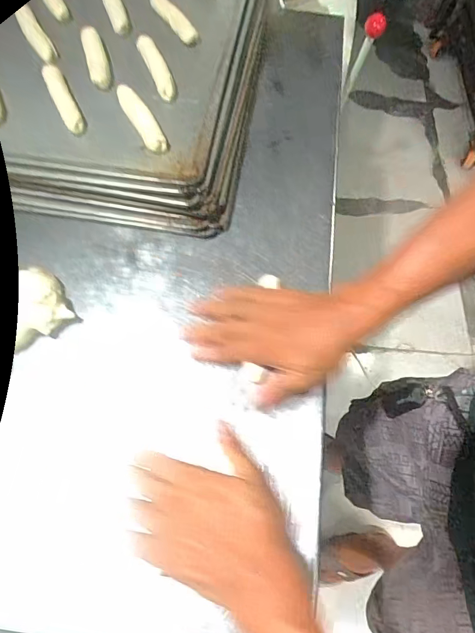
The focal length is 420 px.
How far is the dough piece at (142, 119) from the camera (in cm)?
46.2
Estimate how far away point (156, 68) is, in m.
0.49
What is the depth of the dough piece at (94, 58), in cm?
50.3
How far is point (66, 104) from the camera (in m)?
0.46
